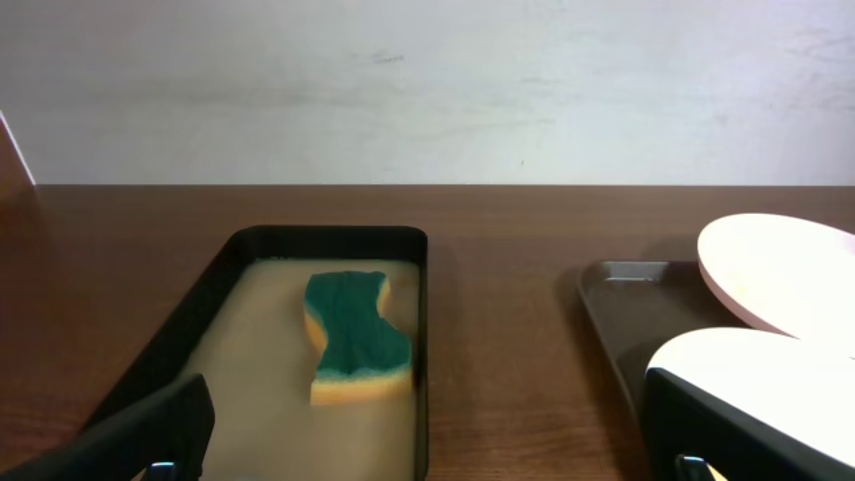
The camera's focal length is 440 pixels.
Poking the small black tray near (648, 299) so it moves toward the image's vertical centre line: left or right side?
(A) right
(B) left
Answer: A
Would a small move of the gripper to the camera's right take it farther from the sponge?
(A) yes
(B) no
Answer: A
